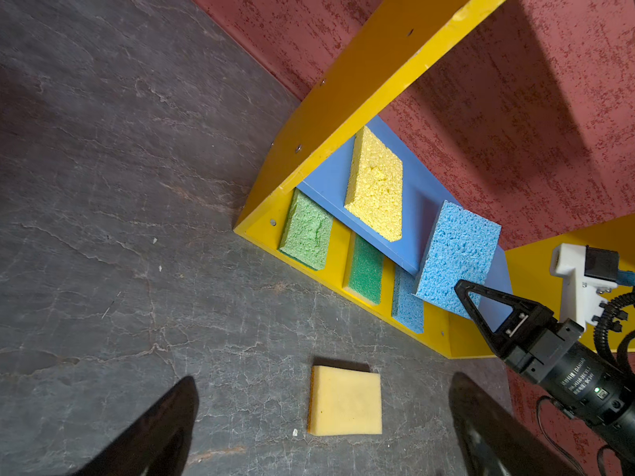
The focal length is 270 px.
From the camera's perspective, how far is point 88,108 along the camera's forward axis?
0.965 feet

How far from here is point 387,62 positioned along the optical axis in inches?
7.23

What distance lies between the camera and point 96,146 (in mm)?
287

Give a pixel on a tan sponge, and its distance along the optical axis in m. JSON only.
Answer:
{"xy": [345, 401], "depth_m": 0.350}

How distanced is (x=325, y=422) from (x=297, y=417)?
0.114ft

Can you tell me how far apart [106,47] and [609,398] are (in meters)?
0.622

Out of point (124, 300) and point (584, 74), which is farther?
point (584, 74)

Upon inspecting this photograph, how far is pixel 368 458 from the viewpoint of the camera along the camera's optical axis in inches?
14.43

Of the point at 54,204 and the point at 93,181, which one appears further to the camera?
the point at 93,181

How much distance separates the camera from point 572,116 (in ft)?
1.526

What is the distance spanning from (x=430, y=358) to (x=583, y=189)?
0.488 meters

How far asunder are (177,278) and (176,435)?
23.8 cm

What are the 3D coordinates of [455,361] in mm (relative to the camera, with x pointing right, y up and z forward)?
(300, -251, 577)

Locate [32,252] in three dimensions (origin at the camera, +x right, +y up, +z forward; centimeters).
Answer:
(-24.1, -1.1, 23.2)

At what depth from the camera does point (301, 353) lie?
1.170 feet

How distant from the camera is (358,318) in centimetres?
44.0

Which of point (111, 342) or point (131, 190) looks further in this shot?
point (131, 190)

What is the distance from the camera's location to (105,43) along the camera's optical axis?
328 mm
